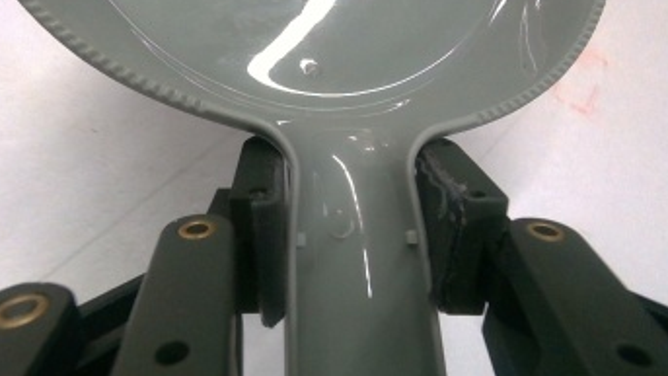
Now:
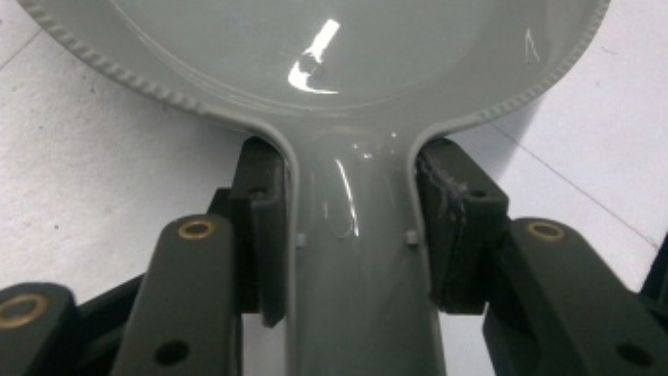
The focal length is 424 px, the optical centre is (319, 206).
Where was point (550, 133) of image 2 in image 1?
hidden
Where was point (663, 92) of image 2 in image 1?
[631, 270]
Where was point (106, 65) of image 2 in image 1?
moved
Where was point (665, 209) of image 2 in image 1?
hidden
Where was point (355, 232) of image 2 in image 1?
moved
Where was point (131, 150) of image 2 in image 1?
hidden
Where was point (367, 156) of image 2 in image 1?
moved
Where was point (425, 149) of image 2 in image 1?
on the gripper
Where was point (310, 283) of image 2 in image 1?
moved
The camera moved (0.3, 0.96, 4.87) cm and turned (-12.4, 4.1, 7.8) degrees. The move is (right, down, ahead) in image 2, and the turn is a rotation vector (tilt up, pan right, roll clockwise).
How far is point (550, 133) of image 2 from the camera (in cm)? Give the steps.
In image 1: hidden, so can't triangulate
Depth by eye ≈ 14.3 cm
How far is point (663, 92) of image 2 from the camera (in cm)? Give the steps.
In image 1: (631, 270)
Lens distortion: small
Corrected for the turn = (631, 270) rotated by (12.4, -4.1, -7.8) degrees = (586, 138)
Disparity in x = 586 − 663 = -77 px
Pixels from centre = 586 − 319 = 267 px
Depth = (focal length × move right − pixels from centre × move ahead) / disparity = (424 × 0.3 − 267 × 4.87) / (-77) = (127.2 − 1300.29) / (-77) = -1173.09 / (-77) = 15.2 cm
